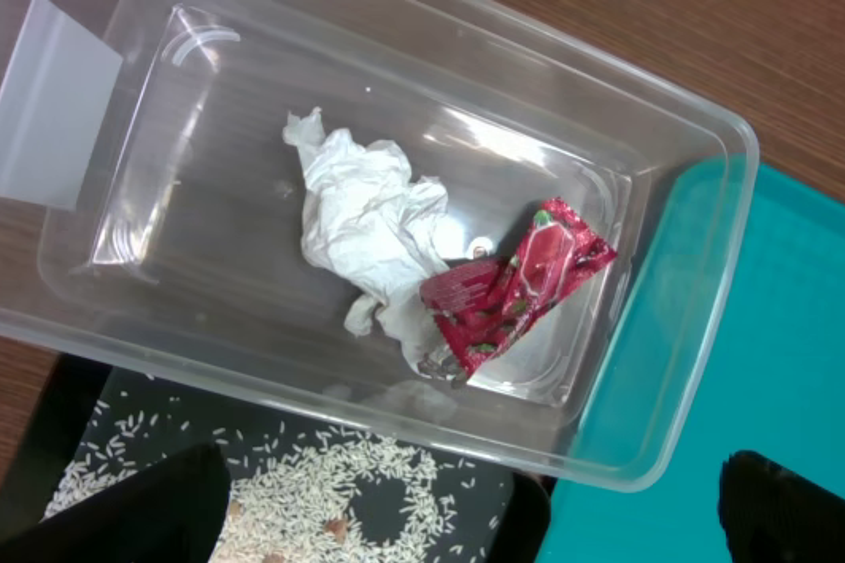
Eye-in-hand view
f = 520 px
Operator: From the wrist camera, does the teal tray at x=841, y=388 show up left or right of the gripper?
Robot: Right, that's it.
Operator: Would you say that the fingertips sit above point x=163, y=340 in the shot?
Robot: No.
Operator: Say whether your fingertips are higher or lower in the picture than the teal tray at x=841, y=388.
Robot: In the picture, the fingertips appear lower than the teal tray at x=841, y=388.
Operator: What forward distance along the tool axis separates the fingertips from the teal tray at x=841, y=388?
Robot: Estimated 242 millimeters.
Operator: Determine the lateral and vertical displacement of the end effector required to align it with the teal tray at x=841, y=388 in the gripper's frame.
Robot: Move 274 millimeters to the right and 165 millimeters down.
